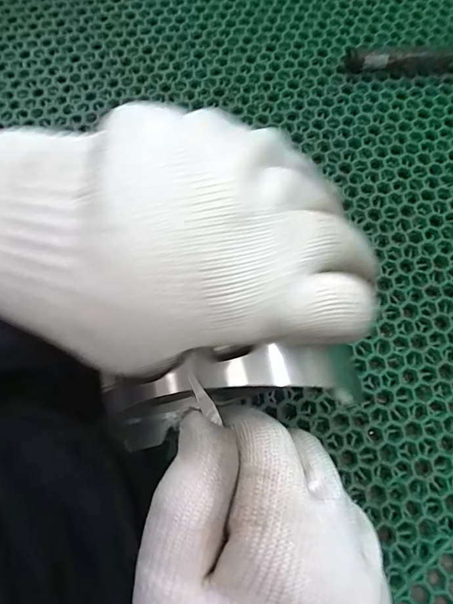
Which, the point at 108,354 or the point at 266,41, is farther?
the point at 266,41

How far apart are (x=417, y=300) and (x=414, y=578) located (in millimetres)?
160

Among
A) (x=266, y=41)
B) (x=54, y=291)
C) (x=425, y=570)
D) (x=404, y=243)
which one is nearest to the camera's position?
(x=54, y=291)

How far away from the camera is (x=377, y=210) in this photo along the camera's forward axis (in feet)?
0.905

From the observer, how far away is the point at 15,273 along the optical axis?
106 millimetres

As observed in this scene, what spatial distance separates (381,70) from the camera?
0.310 m

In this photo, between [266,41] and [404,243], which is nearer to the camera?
[404,243]

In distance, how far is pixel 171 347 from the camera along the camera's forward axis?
0.393 feet

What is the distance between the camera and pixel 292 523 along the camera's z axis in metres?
0.108

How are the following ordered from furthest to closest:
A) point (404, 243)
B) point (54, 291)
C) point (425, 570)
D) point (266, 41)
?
1. point (266, 41)
2. point (404, 243)
3. point (425, 570)
4. point (54, 291)

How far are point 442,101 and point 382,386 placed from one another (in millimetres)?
232

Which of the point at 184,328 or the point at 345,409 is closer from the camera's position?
the point at 184,328

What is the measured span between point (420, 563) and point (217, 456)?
174 millimetres

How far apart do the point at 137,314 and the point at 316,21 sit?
0.343 metres

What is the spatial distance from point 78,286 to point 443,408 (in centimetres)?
22.7

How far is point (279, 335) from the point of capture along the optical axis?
0.119 m

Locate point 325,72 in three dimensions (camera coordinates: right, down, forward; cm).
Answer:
(8.0, -18.6, 31.2)

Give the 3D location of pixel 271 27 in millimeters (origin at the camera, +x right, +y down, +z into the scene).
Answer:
(37, -234, 327)

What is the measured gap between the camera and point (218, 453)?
11.5 centimetres

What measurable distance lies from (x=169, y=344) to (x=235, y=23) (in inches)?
12.86

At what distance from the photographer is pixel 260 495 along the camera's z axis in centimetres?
11.1

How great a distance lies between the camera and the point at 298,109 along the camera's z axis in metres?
0.301

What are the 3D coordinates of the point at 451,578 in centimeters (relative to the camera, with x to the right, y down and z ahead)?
(12.1, 15.0, 21.1)
